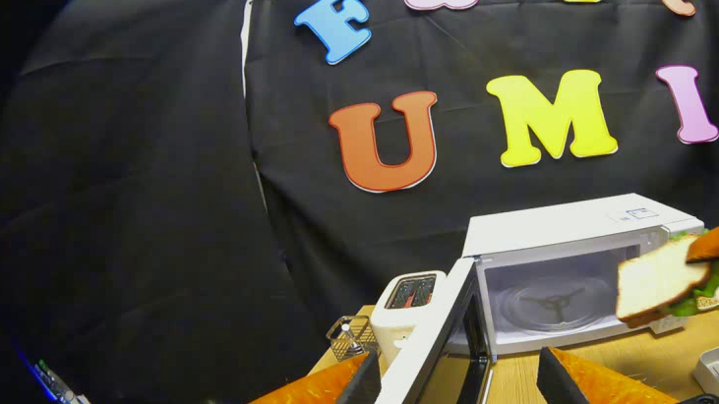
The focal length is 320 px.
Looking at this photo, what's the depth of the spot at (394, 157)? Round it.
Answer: 80 cm.
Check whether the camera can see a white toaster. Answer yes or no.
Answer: Yes.
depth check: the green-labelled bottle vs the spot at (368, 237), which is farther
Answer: I don't see a green-labelled bottle.
